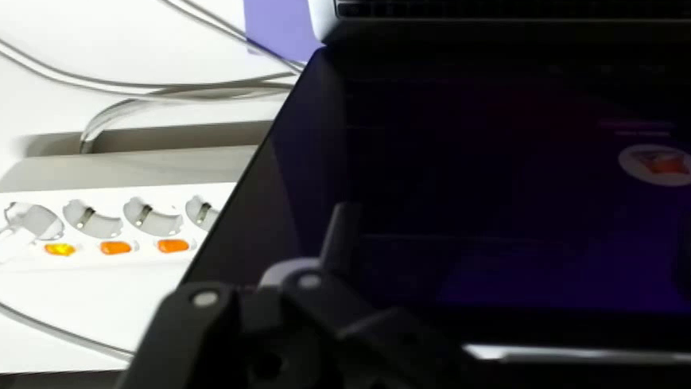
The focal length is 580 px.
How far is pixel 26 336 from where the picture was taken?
640 mm

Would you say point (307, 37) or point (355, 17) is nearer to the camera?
point (355, 17)

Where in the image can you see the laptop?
[506, 144]

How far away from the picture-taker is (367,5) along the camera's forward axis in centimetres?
30.6

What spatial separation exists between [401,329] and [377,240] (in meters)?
0.087

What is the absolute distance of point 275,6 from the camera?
1.059 feet

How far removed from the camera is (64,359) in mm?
672

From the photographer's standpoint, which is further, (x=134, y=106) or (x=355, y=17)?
(x=134, y=106)

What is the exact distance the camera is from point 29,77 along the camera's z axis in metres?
0.386

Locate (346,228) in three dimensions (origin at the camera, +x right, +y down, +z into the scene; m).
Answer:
(0.000, 0.008, 0.140)

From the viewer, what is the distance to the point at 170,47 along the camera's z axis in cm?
35.4

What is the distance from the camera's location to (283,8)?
322mm

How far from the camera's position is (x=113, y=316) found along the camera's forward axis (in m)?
0.593

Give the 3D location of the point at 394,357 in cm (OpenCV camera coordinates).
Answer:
(0.7, 2.4, 8.8)

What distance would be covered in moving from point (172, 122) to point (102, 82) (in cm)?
4.7

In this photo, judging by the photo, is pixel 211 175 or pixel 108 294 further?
pixel 108 294

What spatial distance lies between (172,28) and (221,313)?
0.275 metres

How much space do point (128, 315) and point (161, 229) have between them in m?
0.218
